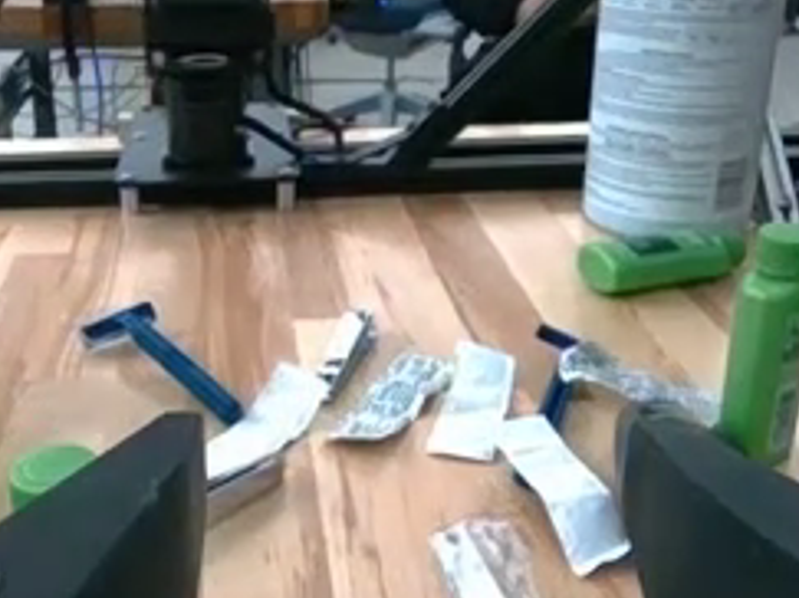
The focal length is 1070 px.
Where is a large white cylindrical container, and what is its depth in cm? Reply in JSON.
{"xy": [688, 54], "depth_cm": 63.6}
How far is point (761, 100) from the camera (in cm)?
66.0
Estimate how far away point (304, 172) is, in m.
0.749
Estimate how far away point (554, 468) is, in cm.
41.3
